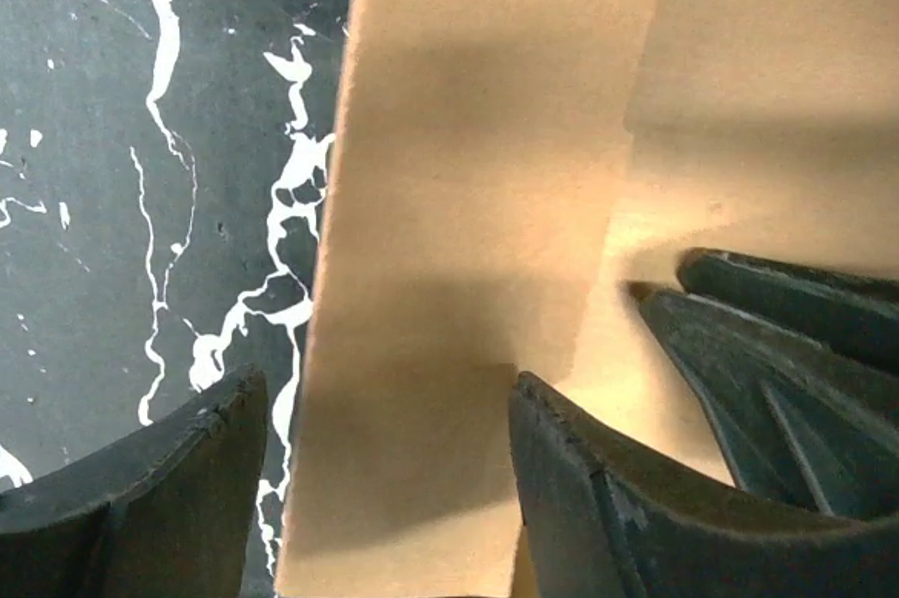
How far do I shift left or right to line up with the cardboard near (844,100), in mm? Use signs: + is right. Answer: +118
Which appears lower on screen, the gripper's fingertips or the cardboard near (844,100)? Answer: the gripper's fingertips
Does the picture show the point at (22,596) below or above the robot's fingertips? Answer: below
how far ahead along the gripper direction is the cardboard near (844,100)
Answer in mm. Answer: 66
